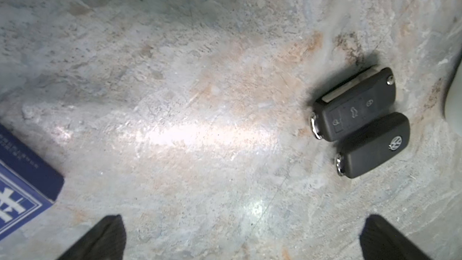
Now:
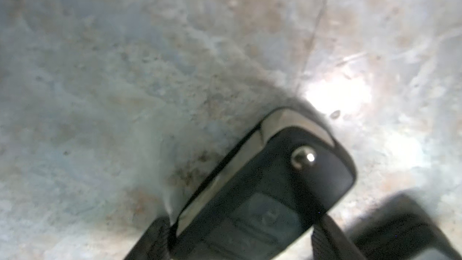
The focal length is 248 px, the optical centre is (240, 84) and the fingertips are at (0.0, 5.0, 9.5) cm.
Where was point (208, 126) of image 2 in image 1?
[363, 20]
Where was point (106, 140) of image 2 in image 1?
out of view
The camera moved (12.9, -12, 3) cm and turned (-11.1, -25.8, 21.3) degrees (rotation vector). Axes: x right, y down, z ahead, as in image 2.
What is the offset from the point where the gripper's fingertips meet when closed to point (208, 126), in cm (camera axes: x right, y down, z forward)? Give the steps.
In image 1: (363, 20)
Lens distortion: small
With the camera's turn undone = (363, 20) rotated by (11.1, 25.8, -21.3) degrees = (515, -172)
Parallax in x = 515 − 208 = 307 px
Pixels from centre = 515 − 240 = 275 px
Depth = (focal length × move right − pixels from centre × move ahead) ÷ parallax = (248 × 12.9 − 275 × 3) ÷ 307 = (3199.2 − 825) ÷ 307 = 2374.2 ÷ 307 = 7.7 cm
Right of the camera = (x − centre x) × depth ÷ focal length = (208 − 240) × 7.7 ÷ 248 = -1.0 cm
Down from the camera = (y − centre y) × depth ÷ focal length = (126 − 84) × 7.7 ÷ 248 = 1.3 cm
From the fingertips = (right, down, depth) − fingertips = (-1.0, 1.3, 7.7) − (0.0, 5.0, 9.5) = (-1.0, -3.7, -1.8) cm
Between the fingers? no
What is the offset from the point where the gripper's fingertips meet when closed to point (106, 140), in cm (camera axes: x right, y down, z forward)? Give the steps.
In image 1: out of view, so can't triangulate
Depth by eye ≈ 7.7 cm
Right of the camera = (x − centre x) × depth ÷ focal length = (106 − 240) × 7.7 ÷ 248 = -4.2 cm
Down from the camera = (y − centre y) × depth ÷ focal length = (140 − 84) × 7.7 ÷ 248 = 1.7 cm
From the fingertips = (right, down, depth) − fingertips = (-4.2, 1.7, 7.7) − (0.0, 5.0, 9.5) = (-4.2, -3.3, -1.8) cm
Between the fingers? no
